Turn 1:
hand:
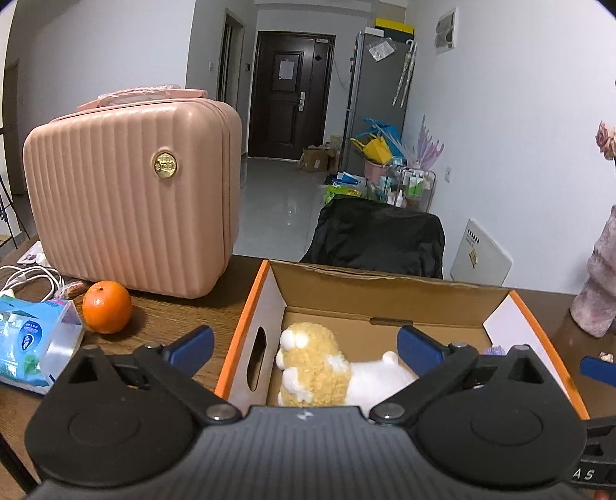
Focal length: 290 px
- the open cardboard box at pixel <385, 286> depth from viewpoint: 12.7in
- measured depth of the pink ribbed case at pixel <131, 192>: 10.0in
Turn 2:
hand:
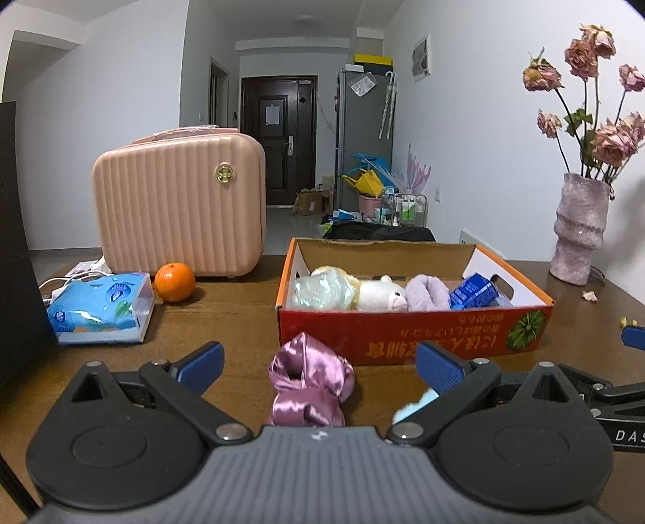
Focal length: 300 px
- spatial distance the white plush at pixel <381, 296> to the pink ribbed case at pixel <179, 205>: 12.8in
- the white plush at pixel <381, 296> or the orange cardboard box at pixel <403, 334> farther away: The white plush
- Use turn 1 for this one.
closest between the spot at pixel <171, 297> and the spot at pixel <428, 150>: The spot at pixel <171, 297>
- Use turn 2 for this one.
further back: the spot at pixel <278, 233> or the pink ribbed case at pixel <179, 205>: The spot at pixel <278, 233>
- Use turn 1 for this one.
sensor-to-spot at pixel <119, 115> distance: 8.4in
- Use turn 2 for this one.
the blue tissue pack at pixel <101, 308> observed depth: 11.5in
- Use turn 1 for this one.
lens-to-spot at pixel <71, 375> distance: 2.5in
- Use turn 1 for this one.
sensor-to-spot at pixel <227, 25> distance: 97.1in
